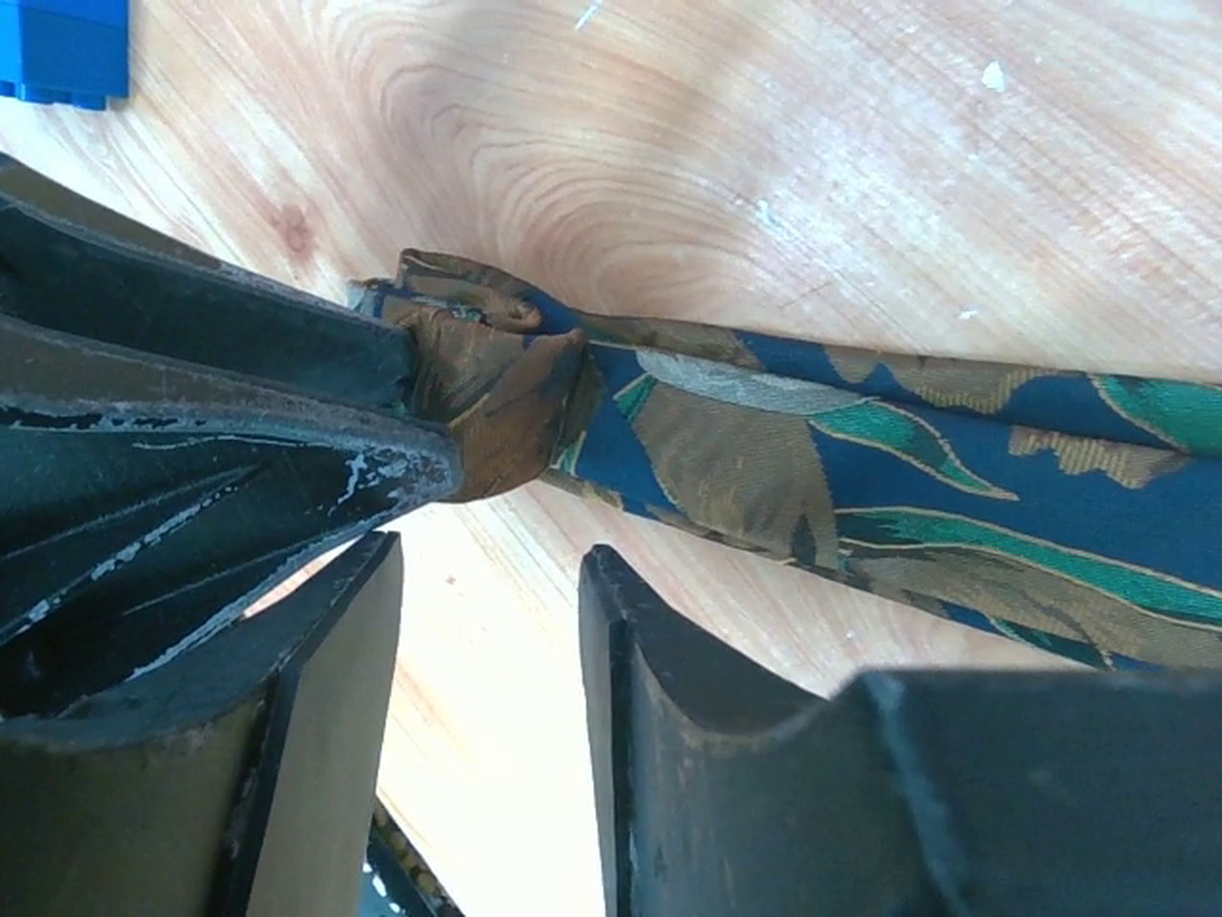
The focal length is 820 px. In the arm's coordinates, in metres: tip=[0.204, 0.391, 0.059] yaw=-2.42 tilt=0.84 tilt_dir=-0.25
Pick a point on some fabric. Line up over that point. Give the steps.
Fabric: pixel (1085, 511)
Spot straight below the gripper: (588, 503)
Gap right in the picture ≈ 0.090 m
Gap up in the picture ≈ 0.014 m
Picture right, in the arm's axes = (cos(yaw), sin(yaw)) = (cos(-2.42), sin(-2.42)) = (-0.751, -0.661)
Picture up, in the arm's axes = (-sin(yaw), cos(yaw)) = (0.661, -0.751)
Move = gap right × picture right + gap up × picture up = 0.090 × (-0.751, -0.661) + 0.014 × (0.661, -0.751) = (-0.058, -0.070) m
Goal = tip + move = (0.204, 0.391) + (-0.058, -0.070) = (0.146, 0.321) m
Distance to move = √((-0.058)² + (-0.070)²) = 0.091 m
Lined up before moving (within 0.02 m)? 0.091 ≥ 0.02, so no
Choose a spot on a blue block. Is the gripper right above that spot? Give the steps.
Blue block: pixel (35, 52)
Spot straight below the gripper: (588, 503)
Gap right in the picture ≈ -0.156 m
Gap up in the picture ≈ 0.110 m
Picture right, in the arm's axes = (cos(yaw), sin(yaw)) = (cos(-2.42), sin(-2.42)) = (-0.751, -0.661)
Picture up, in the arm's axes = (-sin(yaw), cos(yaw)) = (0.661, -0.751)
Move = gap right × picture right + gap up × picture up = -0.156 × (-0.751, -0.661) + 0.110 × (0.661, -0.751) = (0.190, 0.021) m
Goal = tip + move = (0.204, 0.391) + (0.190, 0.021) = (0.394, 0.412) m
Distance to move = √(0.190² + 0.021²) = 0.191 m
Lined up (within 0.02 m)? 0.191 ≥ 0.02, so no
